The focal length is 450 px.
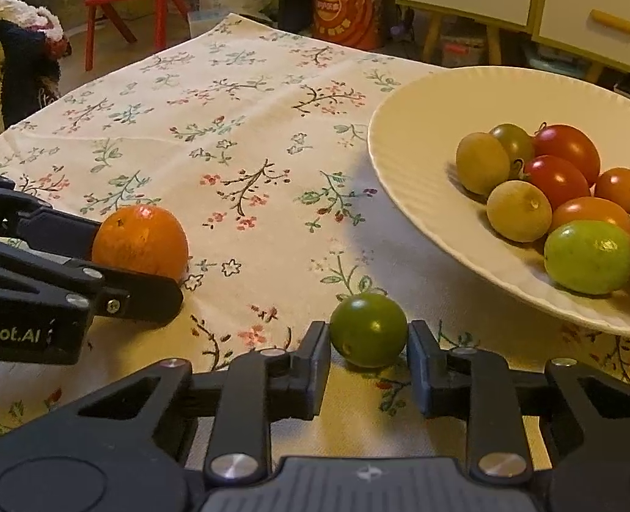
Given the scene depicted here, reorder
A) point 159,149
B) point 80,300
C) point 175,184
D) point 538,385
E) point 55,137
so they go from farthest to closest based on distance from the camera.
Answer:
point 55,137 → point 159,149 → point 175,184 → point 80,300 → point 538,385

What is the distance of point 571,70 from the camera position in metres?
0.935

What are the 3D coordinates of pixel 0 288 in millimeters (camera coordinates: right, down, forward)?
(-81, 9, 96)

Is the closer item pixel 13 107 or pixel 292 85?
pixel 292 85

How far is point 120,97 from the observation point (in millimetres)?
356

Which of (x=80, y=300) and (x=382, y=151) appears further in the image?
(x=382, y=151)

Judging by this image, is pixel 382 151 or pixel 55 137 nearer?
pixel 382 151

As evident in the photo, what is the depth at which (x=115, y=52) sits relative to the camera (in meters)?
1.484

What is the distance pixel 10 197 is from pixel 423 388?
0.562ft

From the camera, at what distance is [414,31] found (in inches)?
47.57

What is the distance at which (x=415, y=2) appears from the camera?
41.75 inches

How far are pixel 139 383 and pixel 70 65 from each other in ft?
5.935

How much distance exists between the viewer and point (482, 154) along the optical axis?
190mm

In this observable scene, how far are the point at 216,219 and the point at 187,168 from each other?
0.053 meters

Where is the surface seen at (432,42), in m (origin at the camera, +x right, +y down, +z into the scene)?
(0.320, -0.600, 1.148)

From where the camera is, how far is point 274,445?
0.471 feet

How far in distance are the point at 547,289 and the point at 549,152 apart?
9.7 centimetres

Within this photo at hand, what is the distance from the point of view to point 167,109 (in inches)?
12.73

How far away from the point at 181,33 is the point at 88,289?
63.67 inches

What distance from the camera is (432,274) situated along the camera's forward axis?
0.636ft

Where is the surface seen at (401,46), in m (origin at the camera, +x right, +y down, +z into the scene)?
(0.255, -0.644, 1.278)

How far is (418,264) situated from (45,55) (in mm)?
546

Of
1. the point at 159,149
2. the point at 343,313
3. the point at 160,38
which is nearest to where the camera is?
the point at 343,313
